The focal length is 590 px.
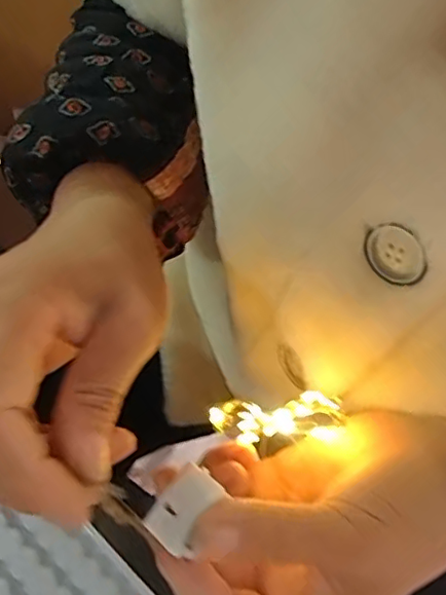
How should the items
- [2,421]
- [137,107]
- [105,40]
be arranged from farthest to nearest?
[105,40] > [137,107] > [2,421]

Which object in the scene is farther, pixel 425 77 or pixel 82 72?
pixel 82 72

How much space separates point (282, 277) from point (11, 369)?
11.7 cm

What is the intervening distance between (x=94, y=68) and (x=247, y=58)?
0.332ft

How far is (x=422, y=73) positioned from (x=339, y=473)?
160 millimetres

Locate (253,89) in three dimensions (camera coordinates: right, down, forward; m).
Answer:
(0.011, -0.079, 0.222)

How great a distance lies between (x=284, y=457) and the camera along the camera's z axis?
27.1 cm

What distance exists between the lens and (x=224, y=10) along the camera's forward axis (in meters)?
0.22

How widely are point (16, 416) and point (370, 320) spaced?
137 millimetres

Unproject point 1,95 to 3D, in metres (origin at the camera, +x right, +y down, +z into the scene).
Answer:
(-0.377, -0.345, 0.994)

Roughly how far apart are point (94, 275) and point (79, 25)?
199 mm

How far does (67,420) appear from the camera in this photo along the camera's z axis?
7.90 inches

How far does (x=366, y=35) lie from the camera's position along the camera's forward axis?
0.18 metres

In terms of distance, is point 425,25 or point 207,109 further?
point 207,109

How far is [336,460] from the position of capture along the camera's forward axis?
25.4 centimetres

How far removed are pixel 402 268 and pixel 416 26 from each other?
0.08 metres

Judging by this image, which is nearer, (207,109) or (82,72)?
(207,109)

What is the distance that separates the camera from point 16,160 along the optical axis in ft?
0.89

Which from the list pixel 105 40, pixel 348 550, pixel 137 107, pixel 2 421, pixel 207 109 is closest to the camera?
pixel 2 421

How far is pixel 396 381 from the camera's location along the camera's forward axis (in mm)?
249

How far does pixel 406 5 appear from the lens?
0.568 ft

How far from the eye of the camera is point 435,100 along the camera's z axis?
0.582ft

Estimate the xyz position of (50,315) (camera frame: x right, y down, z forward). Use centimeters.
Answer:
(-5.5, 0.6, 19.0)
